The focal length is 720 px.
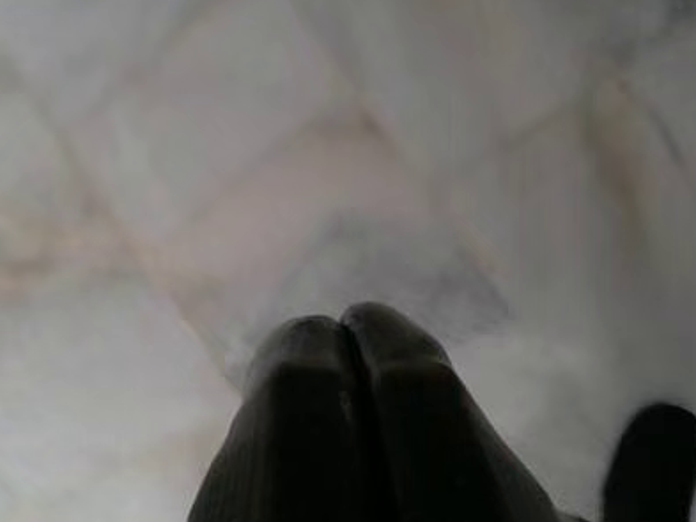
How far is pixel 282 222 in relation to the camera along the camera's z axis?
25.63 inches

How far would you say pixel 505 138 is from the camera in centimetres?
65.8

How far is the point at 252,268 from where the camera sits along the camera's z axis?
0.647m

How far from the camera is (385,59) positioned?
66.4cm

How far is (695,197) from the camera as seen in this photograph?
0.655 meters

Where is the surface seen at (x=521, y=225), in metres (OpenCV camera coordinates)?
(0.152, -0.031, 0.650)

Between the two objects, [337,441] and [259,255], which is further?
[259,255]

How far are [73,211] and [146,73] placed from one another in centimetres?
14.6

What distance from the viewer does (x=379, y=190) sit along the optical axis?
65.3cm

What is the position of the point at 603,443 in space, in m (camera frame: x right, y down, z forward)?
(0.219, 0.158, 0.631)

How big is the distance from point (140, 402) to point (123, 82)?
29.9 cm

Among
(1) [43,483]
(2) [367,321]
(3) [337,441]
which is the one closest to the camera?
(3) [337,441]

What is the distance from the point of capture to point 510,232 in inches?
25.58

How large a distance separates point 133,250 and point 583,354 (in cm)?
41.2

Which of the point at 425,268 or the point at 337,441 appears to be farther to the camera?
the point at 425,268

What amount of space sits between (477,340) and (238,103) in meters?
0.304

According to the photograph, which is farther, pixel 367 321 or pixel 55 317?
pixel 55 317

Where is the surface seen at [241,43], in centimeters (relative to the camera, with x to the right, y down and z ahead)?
(-9.9, -20.1, 66.5)

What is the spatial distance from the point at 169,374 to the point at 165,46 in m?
0.305

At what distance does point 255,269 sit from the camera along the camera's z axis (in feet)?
2.124

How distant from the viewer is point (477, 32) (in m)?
0.668

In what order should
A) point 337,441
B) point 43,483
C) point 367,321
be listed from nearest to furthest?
1. point 337,441
2. point 367,321
3. point 43,483

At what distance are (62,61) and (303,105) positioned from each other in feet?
0.776
